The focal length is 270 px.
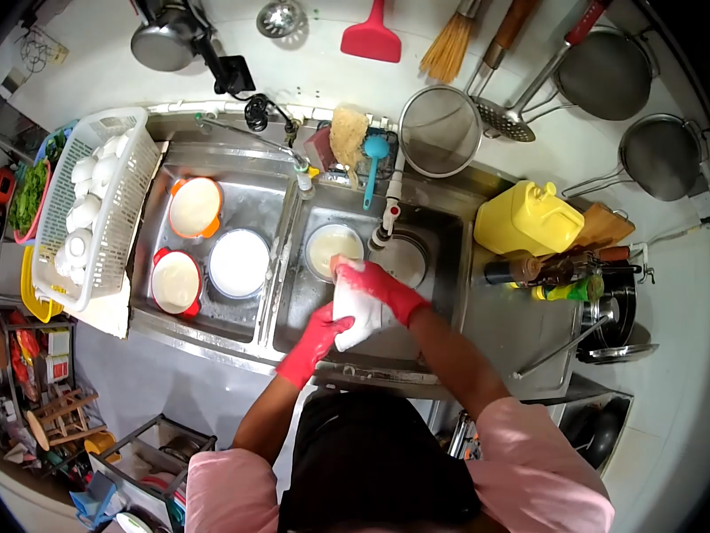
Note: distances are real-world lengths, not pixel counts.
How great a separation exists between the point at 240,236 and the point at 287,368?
0.871 m

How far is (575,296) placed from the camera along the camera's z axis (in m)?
0.534

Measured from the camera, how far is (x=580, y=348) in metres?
0.794

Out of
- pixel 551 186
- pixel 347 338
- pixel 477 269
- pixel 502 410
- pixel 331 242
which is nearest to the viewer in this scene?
pixel 502 410

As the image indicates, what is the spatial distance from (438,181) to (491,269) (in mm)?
299

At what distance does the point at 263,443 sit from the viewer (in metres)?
0.371

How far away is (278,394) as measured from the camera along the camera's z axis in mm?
432

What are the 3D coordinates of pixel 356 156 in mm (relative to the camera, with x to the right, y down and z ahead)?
(5, -247, 578)

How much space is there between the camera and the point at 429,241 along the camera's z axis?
2.996 ft

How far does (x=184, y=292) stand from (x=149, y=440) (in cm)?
126.9

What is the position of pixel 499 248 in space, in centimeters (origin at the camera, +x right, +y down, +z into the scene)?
(40.6, -5.2, 68.7)

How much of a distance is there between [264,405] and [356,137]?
54.8cm

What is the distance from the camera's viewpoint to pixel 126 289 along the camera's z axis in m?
0.613

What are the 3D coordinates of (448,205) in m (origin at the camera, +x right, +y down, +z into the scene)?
(0.277, -0.181, 0.763)

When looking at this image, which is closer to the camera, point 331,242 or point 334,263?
point 334,263

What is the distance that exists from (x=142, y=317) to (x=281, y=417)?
568mm

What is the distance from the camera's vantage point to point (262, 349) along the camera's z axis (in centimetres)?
64.0

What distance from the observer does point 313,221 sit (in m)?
0.896

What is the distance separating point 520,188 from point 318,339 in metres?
0.542

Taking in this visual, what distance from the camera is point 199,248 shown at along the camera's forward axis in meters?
0.762

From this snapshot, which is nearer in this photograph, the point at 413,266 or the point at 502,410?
the point at 502,410

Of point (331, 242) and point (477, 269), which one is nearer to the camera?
point (477, 269)

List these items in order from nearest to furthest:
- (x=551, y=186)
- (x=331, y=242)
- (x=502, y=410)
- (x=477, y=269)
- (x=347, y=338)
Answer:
1. (x=502, y=410)
2. (x=551, y=186)
3. (x=347, y=338)
4. (x=477, y=269)
5. (x=331, y=242)
